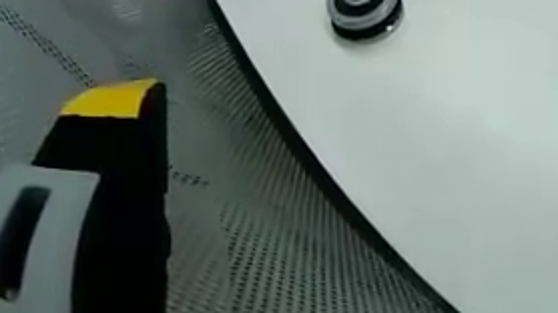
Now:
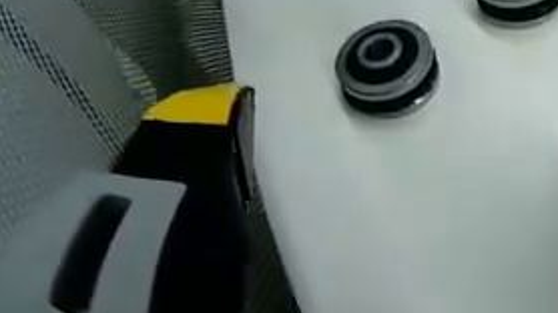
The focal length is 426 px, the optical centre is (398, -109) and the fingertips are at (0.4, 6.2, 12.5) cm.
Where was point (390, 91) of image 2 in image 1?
[369, 20]
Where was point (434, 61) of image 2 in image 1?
out of view
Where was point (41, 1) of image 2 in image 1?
[50, 6]
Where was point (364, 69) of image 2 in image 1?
[348, 6]
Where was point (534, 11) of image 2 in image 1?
out of view
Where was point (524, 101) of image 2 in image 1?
[468, 15]
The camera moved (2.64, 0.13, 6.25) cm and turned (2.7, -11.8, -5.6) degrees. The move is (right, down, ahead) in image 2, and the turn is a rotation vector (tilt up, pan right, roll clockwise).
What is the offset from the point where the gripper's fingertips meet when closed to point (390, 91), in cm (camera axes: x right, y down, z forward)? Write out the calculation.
Match in image 1: (369, 20)
Lens distortion: significant, but it mostly cancels in the depth
With the camera's turn undone = (369, 20) rotated by (-2.7, 11.8, 5.6) degrees = (443, 44)
Shift in x = 443 - 390 = 53 px
Pixels from centre = 443 - 398 = 45 px
Depth = (focal length * move right - pixels from centre * move ahead) / shift = (426 * 2.64 - 45 * 6.25) / 53 = (1124.64 - 281.25) / 53 = 843.39 / 53 = 15.9 cm
Right of the camera: about -0.3 cm
Down from the camera: about 8.1 cm
Offset = (right, down, depth) - fingertips = (-0.3, 8.1, 15.9) - (0.4, 6.2, 12.5) = (-0.7, 1.9, 3.4) cm
Between the fingers? no
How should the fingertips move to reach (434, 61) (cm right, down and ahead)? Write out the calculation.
Match in image 1: out of view, so can't triangulate
Depth by eye: about 16.6 cm
Right of the camera: about 1.5 cm
Down from the camera: about 7.0 cm
Offset = (right, down, depth) - fingertips = (1.5, 7.0, 16.6) - (0.4, 6.2, 12.5) = (1.1, 0.8, 4.1) cm
Between the fingers? no
